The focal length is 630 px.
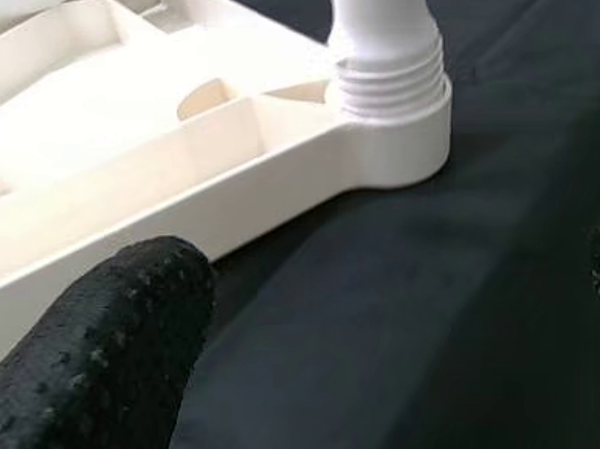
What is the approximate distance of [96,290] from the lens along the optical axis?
79 mm

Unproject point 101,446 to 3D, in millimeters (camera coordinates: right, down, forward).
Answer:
(-20, 23, 68)

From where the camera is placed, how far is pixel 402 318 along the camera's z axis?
0.243 meters

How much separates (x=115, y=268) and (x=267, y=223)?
0.650 ft

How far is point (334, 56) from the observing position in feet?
0.905

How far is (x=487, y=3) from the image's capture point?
45.8 cm

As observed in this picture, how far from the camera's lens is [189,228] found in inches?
10.24

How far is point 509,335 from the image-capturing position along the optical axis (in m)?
0.253

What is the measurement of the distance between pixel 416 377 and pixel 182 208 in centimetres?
11.0

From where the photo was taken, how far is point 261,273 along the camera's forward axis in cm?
27.3

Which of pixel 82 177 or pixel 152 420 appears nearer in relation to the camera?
pixel 152 420

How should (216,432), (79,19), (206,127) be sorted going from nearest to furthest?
1. (216,432)
2. (206,127)
3. (79,19)

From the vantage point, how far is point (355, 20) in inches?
10.30

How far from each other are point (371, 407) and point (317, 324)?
0.041m

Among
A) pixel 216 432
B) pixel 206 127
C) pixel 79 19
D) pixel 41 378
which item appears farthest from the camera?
pixel 79 19

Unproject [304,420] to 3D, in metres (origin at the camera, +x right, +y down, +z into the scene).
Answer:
(0.002, 0.066, 0.217)

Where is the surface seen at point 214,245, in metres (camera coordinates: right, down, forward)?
(-0.035, 0.009, 0.271)

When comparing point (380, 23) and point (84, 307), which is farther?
point (380, 23)

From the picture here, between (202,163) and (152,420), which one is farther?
(202,163)

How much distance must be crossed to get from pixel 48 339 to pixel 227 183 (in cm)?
19.1

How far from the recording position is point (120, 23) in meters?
0.437

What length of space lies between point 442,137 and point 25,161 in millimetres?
206

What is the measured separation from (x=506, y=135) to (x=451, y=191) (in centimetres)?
5.7
